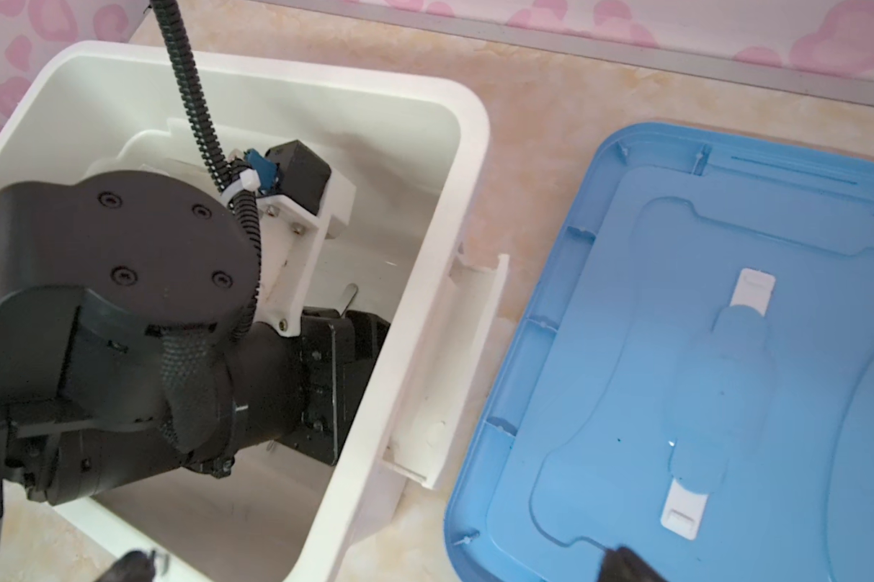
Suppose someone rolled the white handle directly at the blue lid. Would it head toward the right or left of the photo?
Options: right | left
right
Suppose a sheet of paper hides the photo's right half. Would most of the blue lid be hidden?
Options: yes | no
yes
